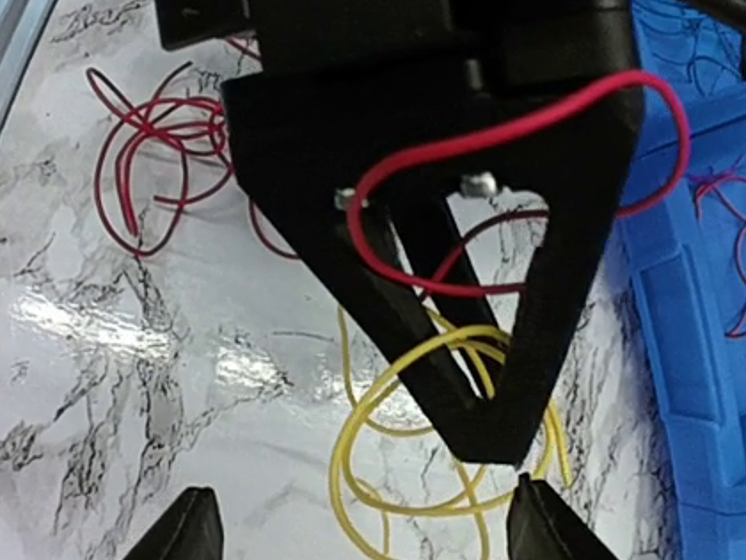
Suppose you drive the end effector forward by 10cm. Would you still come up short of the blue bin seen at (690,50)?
Yep.
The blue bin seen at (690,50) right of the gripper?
Yep.
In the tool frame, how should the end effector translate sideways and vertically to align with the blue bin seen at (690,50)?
Right by 18.8cm, up by 3.3cm.
